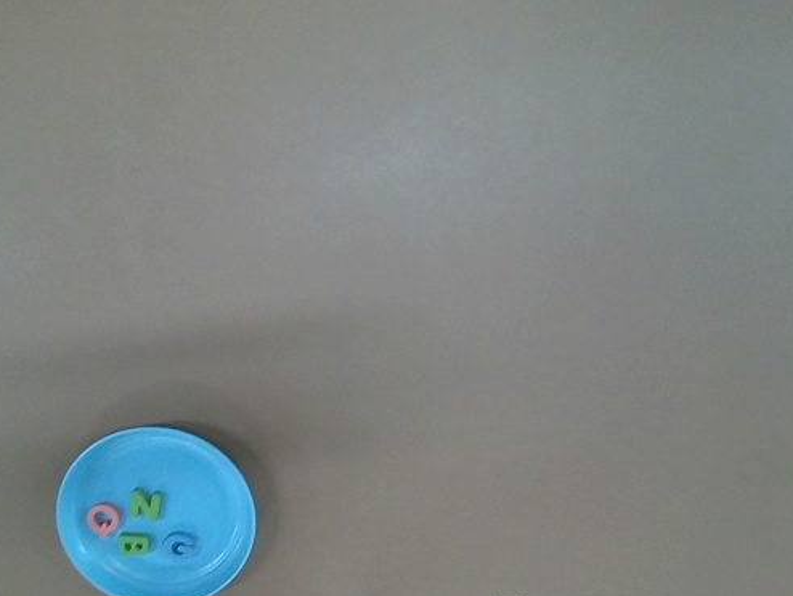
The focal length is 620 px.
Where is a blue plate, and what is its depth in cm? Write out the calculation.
Position in the image: (187, 577)
Endpoints: (55, 517), (256, 517)
Apparent size = 256 - 55 = 201 px
Real size ≈ 19.9 cm
Distance = focal length * real size / apparent size = 620 * 19.9 / 201 = 61.4 cm
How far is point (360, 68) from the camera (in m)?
0.55
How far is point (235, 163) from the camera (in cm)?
56.8
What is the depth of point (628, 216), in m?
0.59
